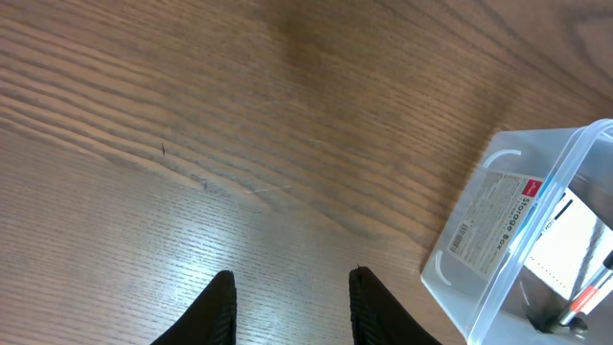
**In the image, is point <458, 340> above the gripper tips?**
No

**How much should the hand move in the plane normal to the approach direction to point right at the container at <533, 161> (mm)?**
Right: 167 millimeters / down: 21 millimeters

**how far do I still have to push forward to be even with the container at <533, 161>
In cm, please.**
14.0 centimeters

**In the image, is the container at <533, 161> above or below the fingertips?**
Above

